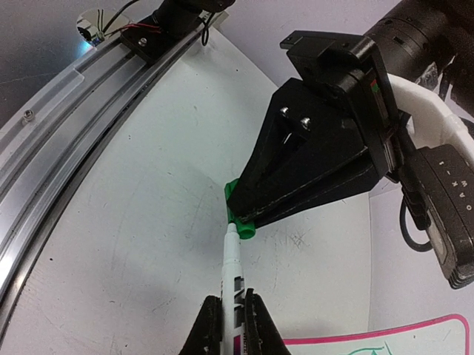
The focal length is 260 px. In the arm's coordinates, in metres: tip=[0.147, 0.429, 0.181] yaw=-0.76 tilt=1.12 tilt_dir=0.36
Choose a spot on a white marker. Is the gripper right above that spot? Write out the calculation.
White marker: pixel (232, 296)
Where the gripper would land: (111, 295)
Offset right in the picture ~ -0.006 m (measured parallel to the ground, though from here the point appears right of the landing spot)
Offset up in the picture ~ 0.004 m
Picture right, in the arm's axes = (cos(yaw), sin(yaw)) = (cos(-0.76), sin(-0.76)) = (0.725, -0.689)
Picture up, in the arm's axes = (-sin(yaw), cos(yaw)) = (0.689, 0.725)
Move = offset right * picture right + offset up * picture up = -0.006 * (0.725, -0.689) + 0.004 * (0.689, 0.725) = (-0.002, 0.007) m
New position = tip + move = (0.147, 0.429) + (-0.002, 0.007) = (0.145, 0.436) m
Length of the move = sqrt((-0.002)**2 + 0.007**2) = 0.007 m
Lined up (within 0.02 m)? 0.007 < 0.02, so yes
